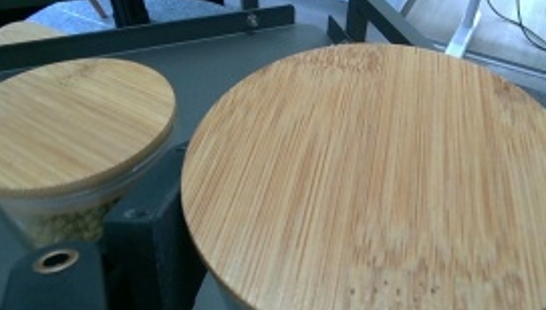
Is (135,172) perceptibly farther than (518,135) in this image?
Yes

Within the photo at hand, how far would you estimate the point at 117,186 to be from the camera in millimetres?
138

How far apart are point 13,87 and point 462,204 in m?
0.155

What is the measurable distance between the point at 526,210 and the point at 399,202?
2.0cm

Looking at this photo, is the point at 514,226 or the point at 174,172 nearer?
the point at 514,226

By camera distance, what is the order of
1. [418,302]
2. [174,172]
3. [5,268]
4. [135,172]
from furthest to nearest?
[5,268] → [135,172] → [174,172] → [418,302]

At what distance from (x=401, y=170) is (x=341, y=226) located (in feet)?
0.050

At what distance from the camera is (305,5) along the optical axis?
5.975 feet

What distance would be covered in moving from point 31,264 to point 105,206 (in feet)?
0.246

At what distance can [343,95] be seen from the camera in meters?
0.086

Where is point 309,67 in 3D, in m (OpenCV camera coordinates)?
(0.008, -0.019, 0.093)

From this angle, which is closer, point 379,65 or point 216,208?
point 216,208

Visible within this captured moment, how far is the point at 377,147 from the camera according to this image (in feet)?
0.248

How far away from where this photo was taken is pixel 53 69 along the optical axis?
17.0 centimetres

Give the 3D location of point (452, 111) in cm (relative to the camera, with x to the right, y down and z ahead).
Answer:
(3.4, -0.8, 8.0)

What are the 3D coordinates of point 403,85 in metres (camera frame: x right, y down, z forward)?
(0.027, -0.014, 0.086)

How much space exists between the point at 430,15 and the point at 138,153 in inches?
73.68

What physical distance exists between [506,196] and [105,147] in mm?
112

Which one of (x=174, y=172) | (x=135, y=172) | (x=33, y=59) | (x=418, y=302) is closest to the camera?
(x=418, y=302)

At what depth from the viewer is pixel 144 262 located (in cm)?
7.2

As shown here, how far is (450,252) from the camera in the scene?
0.199ft

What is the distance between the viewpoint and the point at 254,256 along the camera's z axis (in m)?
0.064

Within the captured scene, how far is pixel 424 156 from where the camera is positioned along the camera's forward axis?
0.073 metres
